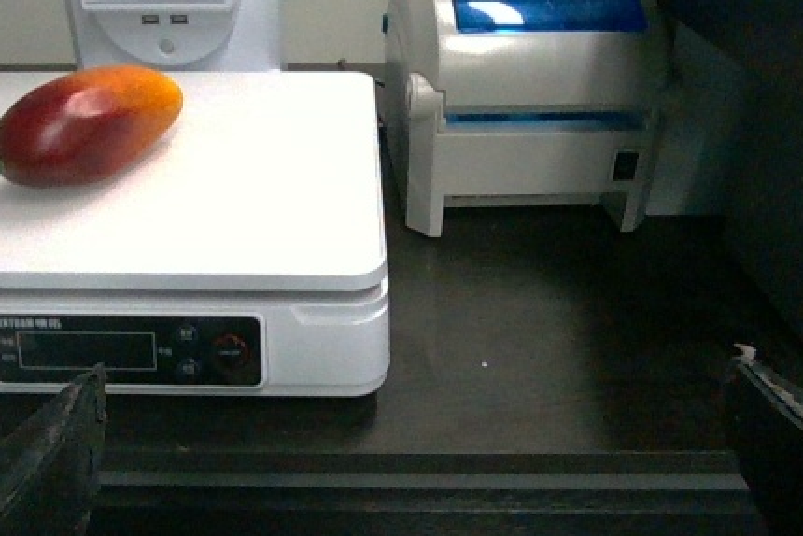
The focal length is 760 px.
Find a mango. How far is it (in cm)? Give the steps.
Pixel: (90, 122)
Opposite edges: (75, 71), (96, 180)
Span in the image = sqrt((96 - 75)^2 + (180 - 71)^2) = 111 px
True span ≈ 6.0 cm
Distance = focal length * true span / span in the image = 760 * 6.0 / 111 = 41.1 cm
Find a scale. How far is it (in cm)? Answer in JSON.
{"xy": [157, 301], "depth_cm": 35.9}
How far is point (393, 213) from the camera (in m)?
0.567
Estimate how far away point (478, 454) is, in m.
0.375
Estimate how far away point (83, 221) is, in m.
0.391
